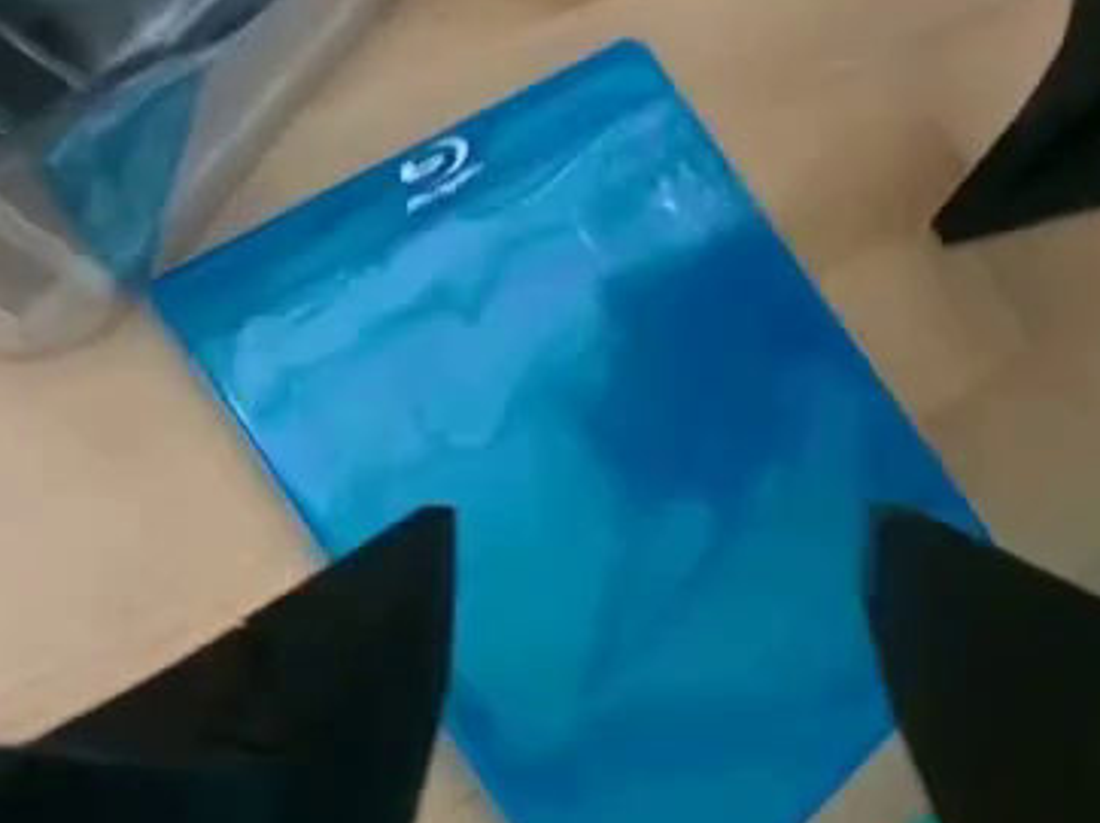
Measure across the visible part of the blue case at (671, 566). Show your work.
Physical size: about 18.8 cm
Edge pixels: (391, 157), (829, 796)
Apparent size = sqrt((829 - 391)^2 + (796 - 157)^2) = 775 px
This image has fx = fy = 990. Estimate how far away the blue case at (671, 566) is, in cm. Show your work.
Depth = focal length * physical size / apparent size = 990 * 18.8 / 775 = 24.0 cm
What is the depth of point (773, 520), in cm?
25.0
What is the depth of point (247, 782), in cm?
5.5
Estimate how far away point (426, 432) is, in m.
0.227
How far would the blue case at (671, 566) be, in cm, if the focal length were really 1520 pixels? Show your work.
Depth = focal length * physical size / apparent size = 1520 * 18.8 / 775 = 36.9 cm
